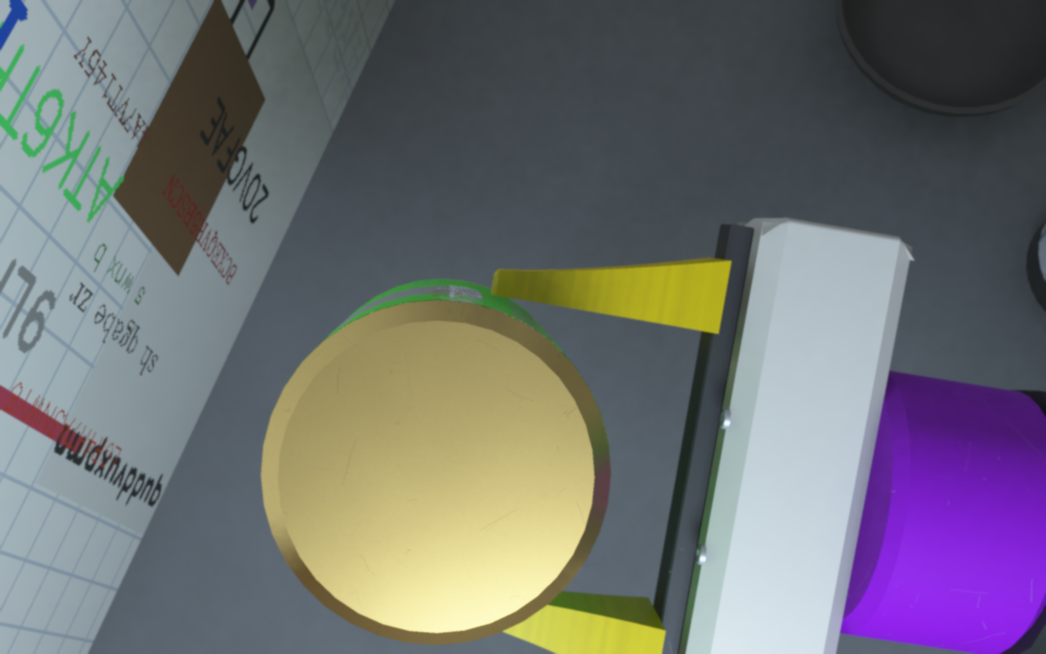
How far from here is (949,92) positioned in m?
0.569

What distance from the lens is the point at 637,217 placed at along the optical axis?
1.842 ft

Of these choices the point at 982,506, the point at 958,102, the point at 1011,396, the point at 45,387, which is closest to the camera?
the point at 982,506

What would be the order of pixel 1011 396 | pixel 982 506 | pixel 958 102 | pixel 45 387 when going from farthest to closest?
pixel 958 102 > pixel 45 387 > pixel 1011 396 > pixel 982 506

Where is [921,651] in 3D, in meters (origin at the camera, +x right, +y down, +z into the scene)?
(0.157, 0.128, 0.505)

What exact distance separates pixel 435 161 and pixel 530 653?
0.218 m

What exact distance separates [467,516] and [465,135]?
1.090ft

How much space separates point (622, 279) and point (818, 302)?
0.155ft

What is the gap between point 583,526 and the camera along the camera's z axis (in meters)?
0.269

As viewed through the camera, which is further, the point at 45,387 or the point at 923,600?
the point at 45,387

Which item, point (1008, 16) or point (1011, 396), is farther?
point (1008, 16)

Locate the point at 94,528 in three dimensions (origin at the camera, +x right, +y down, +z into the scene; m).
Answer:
(-0.158, 0.074, 0.472)

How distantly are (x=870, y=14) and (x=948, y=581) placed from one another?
35.2 centimetres

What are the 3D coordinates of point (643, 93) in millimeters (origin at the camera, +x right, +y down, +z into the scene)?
(55, -106, 580)

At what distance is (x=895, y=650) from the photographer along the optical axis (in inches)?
19.87

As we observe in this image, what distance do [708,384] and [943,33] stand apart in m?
0.334

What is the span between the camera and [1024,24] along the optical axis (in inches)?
22.64

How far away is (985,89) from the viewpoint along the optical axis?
56.8 centimetres

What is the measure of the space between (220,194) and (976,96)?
12.99 inches

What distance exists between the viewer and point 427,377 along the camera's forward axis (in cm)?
26.5

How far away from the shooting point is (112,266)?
0.411 meters

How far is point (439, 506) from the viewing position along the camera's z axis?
267 mm
